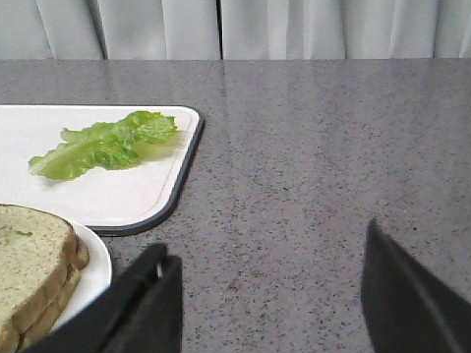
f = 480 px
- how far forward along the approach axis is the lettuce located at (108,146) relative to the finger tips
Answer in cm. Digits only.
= 38.5
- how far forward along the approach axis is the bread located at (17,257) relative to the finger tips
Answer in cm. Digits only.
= 19.8
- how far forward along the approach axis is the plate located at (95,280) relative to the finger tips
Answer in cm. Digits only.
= 20.5
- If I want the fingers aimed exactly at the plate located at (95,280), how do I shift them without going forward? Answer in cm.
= 12.7 left / 15.4 down
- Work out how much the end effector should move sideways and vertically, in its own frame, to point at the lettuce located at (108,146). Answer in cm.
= 16.7 left / 11.5 down
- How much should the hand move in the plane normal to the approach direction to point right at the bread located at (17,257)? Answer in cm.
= 17.7 left / 12.8 down
